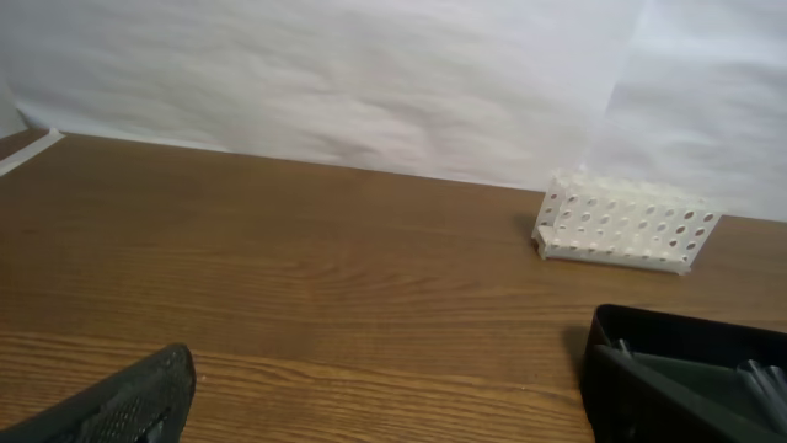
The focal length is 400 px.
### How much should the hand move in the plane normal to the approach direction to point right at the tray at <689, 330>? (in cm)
25.3 right; 16.4 down

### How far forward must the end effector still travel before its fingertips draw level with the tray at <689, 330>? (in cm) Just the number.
21.2

